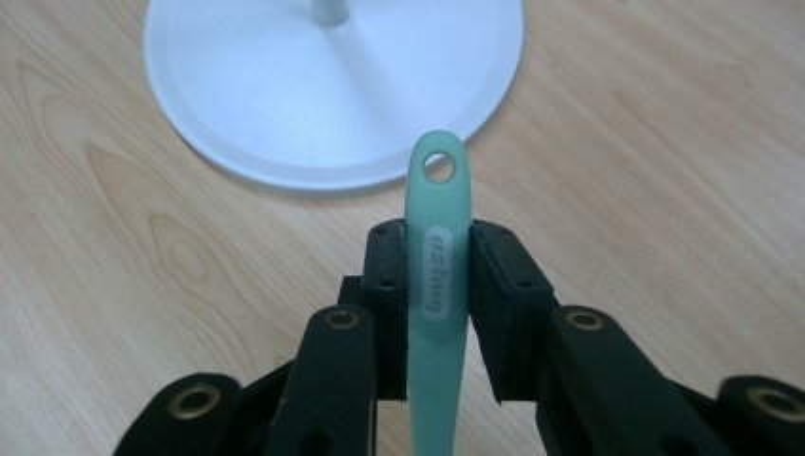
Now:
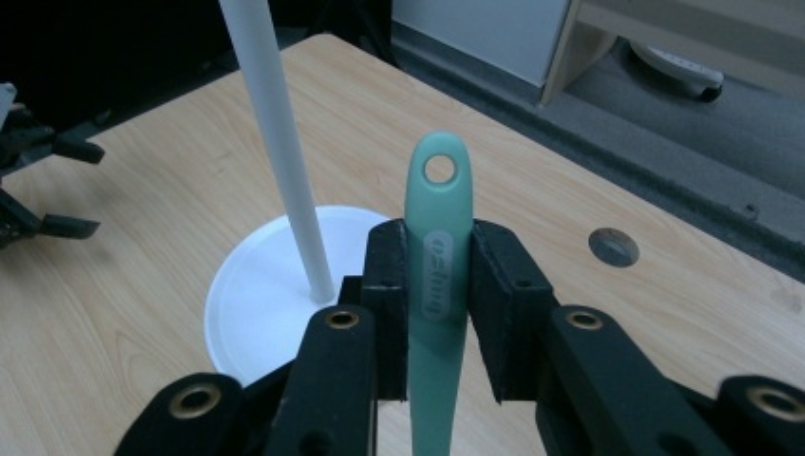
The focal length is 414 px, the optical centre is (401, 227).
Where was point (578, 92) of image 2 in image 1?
out of view
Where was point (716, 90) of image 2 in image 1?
out of view
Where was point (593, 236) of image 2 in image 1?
out of view
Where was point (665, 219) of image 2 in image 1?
out of view
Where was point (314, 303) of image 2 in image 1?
[319, 26]
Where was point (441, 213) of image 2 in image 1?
moved
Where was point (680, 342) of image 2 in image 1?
out of view
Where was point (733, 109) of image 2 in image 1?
out of view
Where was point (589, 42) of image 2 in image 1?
out of view
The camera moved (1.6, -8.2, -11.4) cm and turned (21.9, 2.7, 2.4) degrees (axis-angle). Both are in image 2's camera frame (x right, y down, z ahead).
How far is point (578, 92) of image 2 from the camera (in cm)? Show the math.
Match in image 1: out of view, so can't triangulate
Depth by eye ≈ 161.1 cm
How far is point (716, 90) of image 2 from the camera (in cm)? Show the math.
Match in image 1: out of view, so can't triangulate
Depth by eye ≈ 155.5 cm
